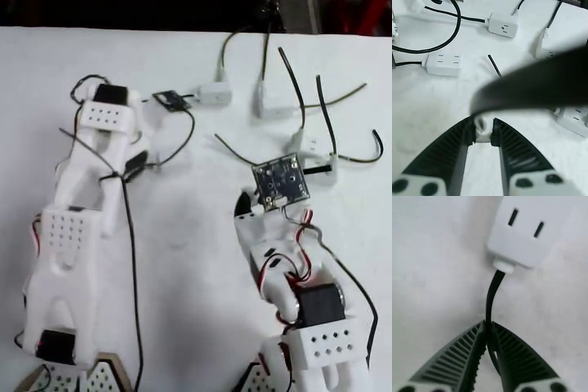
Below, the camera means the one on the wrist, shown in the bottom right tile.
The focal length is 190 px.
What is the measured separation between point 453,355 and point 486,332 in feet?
0.107

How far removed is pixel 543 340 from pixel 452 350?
80mm

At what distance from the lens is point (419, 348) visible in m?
0.158

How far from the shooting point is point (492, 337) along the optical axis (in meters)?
0.112

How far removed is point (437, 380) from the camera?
8.1cm

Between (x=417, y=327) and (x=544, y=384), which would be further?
(x=417, y=327)

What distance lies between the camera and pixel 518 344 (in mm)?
96

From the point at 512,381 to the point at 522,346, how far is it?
20mm

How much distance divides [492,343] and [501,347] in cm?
1.7

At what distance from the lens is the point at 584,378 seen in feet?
0.554

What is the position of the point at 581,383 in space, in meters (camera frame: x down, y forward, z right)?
(0.083, 0.173, 0.085)

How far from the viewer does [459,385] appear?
7.9 cm

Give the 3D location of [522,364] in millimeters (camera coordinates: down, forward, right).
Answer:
(32, 85, 15)

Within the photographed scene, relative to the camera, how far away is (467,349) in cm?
9.5

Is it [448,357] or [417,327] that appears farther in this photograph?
[417,327]

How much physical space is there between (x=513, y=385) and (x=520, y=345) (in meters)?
0.022

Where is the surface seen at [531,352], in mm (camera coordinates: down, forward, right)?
(28, 91, 21)

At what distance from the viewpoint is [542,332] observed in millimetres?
141

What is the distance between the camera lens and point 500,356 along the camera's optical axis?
0.309 ft
